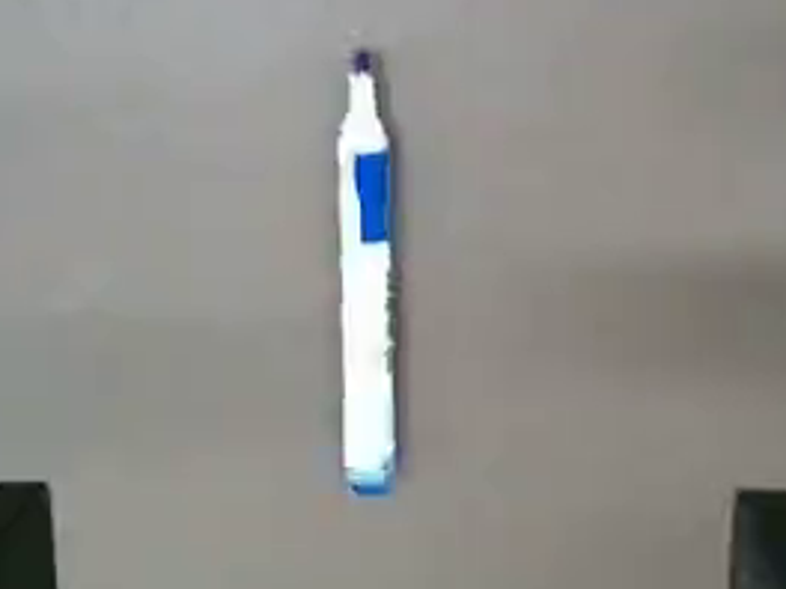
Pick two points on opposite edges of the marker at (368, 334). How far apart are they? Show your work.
Actual span ≈ 13.7 cm
Endpoints: (363, 52), (371, 492)
Span in pixels = sqrt((371 - 363)^2 + (492 - 52)^2) = 440 px
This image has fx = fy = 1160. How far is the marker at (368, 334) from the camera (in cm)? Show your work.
Distance from the camera = focal length * actual span / span in pixels = 1160 * 13.7 / 440 = 36.1 cm
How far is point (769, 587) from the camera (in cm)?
11.7
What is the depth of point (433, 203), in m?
0.355
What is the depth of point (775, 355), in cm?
34.5
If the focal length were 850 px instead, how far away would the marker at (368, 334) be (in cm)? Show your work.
Distance from the camera = focal length * actual span / span in pixels = 850 * 13.7 / 440 = 26.5 cm
